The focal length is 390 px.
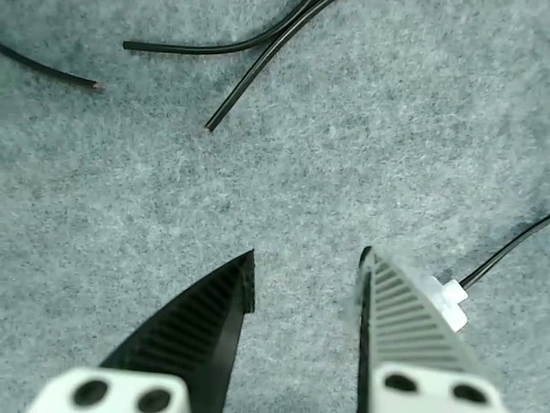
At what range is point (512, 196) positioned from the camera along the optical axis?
190mm

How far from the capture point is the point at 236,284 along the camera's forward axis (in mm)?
116

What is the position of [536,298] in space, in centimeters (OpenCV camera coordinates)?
(14.4, 5.1, 21.4)

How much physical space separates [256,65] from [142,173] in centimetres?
7.7

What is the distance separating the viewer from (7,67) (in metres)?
0.174

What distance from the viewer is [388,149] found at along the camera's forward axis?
0.183 m

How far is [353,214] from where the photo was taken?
19.6 cm

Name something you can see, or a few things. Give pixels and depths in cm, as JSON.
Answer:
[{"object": "counter", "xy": [387, 129], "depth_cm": 17.9}]

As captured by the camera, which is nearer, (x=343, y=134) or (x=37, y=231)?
(x=343, y=134)

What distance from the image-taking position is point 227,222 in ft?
0.655

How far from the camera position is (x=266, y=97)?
17.6cm

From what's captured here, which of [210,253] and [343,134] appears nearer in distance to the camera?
[343,134]

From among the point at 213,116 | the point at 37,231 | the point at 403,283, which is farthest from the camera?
the point at 37,231

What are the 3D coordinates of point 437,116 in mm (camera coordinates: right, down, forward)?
(74, -41, 176)

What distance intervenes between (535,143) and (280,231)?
127 mm

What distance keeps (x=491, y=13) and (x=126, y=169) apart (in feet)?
0.578

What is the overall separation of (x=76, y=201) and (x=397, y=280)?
16.4cm

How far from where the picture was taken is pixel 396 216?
0.196 meters
